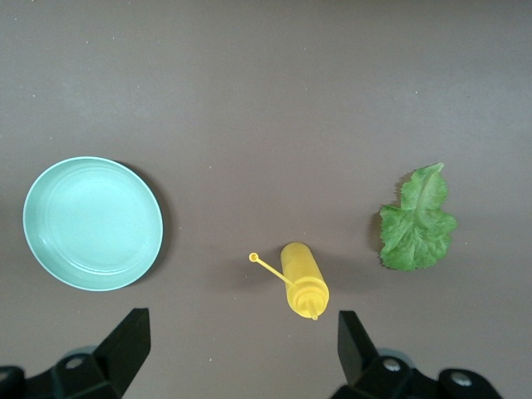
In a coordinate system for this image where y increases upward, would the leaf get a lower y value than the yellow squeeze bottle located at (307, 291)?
no
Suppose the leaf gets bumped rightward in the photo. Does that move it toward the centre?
no
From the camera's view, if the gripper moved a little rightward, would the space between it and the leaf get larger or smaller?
smaller
